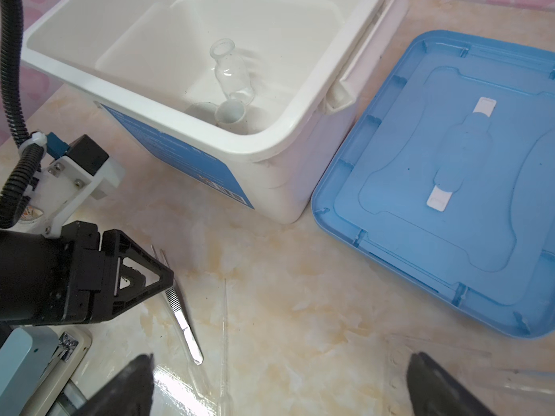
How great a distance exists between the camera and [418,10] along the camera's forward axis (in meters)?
0.442

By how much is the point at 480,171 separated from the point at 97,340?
47.5 cm

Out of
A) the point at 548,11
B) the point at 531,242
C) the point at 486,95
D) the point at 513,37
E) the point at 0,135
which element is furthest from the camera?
the point at 0,135

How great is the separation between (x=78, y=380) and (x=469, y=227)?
450mm

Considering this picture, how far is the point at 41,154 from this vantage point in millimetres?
204

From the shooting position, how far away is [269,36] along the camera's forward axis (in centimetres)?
36.6

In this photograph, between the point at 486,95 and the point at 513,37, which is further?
the point at 513,37

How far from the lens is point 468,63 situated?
0.367 m

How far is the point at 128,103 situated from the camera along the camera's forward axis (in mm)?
201

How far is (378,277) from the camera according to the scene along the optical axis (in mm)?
278

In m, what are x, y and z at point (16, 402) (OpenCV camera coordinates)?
(-0.250, 0.175, 0.252)

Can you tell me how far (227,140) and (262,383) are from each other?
0.220 m

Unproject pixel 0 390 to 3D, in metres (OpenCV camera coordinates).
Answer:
(-0.252, 0.156, 0.239)

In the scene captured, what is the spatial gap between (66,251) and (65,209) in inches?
1.54

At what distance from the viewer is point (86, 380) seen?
0.290m

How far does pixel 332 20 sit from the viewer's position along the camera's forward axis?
11.95 inches

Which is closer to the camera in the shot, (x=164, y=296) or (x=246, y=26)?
(x=164, y=296)

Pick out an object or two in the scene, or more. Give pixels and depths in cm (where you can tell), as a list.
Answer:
- white tub (284, 175): 22.5 cm
- clear pipette (225, 349)
